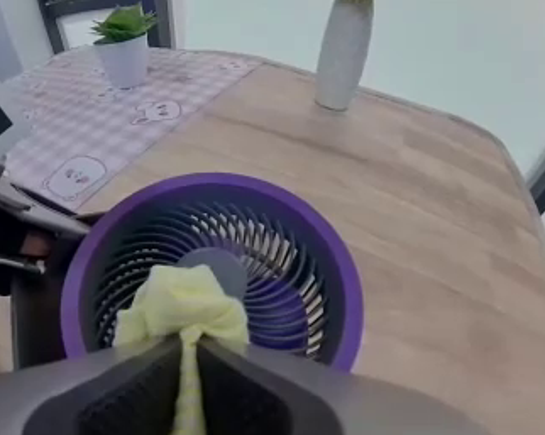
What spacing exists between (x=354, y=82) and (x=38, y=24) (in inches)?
73.31

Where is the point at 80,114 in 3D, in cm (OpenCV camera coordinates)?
(-33.1, -19.1, 34.8)

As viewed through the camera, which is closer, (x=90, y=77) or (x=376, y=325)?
(x=376, y=325)

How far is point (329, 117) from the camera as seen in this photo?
420mm

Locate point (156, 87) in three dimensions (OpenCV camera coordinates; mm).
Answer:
(-216, -263, 434)

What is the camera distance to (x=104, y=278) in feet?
0.397

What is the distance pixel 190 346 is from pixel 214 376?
19 millimetres

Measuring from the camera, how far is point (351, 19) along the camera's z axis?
326 millimetres

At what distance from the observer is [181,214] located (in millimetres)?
166

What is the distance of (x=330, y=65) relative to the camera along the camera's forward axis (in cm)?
38.5

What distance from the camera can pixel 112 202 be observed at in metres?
0.240

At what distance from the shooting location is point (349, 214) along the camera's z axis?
11.23 inches

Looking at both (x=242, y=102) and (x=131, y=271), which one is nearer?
(x=131, y=271)

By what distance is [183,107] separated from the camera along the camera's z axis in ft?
1.272

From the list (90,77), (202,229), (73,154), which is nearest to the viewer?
(202,229)

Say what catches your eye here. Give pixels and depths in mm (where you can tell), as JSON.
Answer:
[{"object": "pale yellow cloth", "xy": [181, 319], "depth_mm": 105}, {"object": "fan", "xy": [297, 271]}]

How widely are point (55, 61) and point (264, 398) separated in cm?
101.8

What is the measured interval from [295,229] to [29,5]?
197.3cm
